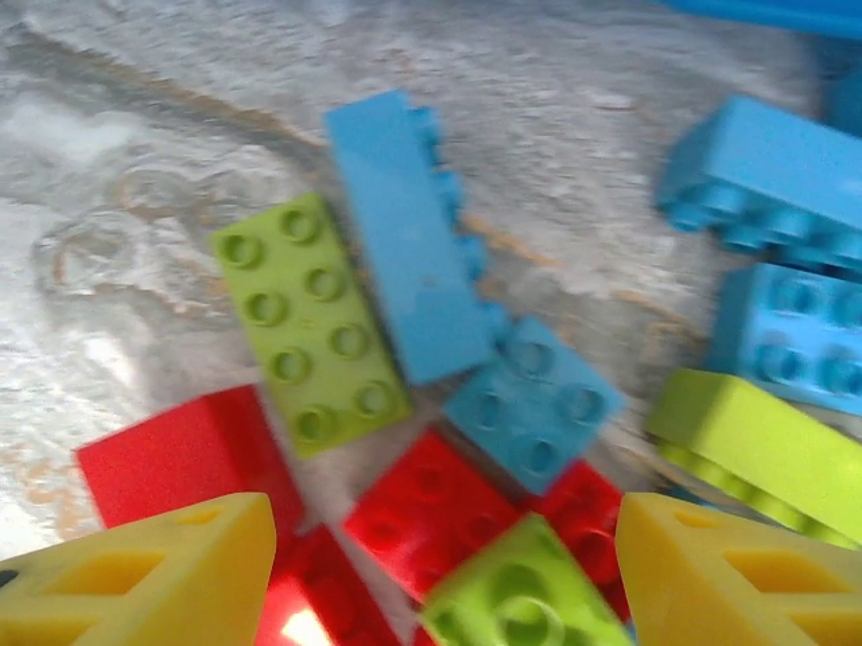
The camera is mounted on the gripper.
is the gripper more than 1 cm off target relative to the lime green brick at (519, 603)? Yes
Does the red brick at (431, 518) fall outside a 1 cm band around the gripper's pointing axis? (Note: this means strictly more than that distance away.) Yes
